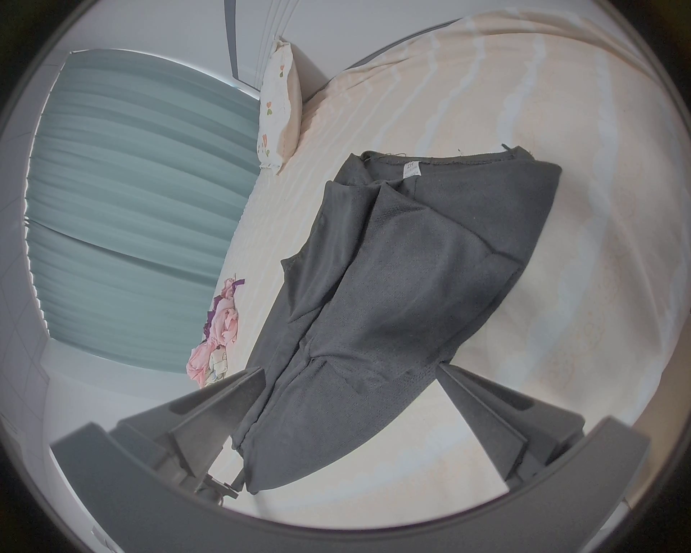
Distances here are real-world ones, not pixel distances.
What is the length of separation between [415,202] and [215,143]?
64.23 inches

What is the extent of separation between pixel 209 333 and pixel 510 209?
79.7cm

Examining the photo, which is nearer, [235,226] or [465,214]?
[465,214]

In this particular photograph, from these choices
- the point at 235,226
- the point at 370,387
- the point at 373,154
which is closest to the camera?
the point at 370,387

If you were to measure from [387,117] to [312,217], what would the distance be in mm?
183

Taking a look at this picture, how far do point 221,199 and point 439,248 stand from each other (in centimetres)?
166.3

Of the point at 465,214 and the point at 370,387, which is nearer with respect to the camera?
the point at 465,214

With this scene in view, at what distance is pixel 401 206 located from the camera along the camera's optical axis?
0.135m

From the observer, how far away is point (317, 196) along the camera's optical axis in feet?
0.925

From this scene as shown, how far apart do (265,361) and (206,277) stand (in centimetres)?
170.8

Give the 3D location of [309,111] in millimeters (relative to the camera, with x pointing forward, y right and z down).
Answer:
(524, -126, -586)

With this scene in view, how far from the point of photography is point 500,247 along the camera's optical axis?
8.3 cm

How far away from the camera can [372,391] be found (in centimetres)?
12.2

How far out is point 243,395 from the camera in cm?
6.8

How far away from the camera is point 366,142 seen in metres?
0.223

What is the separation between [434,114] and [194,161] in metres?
1.629

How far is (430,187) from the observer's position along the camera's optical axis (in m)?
0.128

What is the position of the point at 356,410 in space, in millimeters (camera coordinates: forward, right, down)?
(129, 9, 106)

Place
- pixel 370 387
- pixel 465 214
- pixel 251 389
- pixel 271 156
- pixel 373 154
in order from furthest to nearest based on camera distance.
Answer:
pixel 271 156 → pixel 373 154 → pixel 370 387 → pixel 465 214 → pixel 251 389

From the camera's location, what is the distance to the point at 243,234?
0.749 meters

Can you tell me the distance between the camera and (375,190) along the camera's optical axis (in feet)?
0.493

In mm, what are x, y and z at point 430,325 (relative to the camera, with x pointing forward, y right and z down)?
(98, 48, 27)

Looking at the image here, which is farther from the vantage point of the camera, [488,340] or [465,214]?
[465,214]
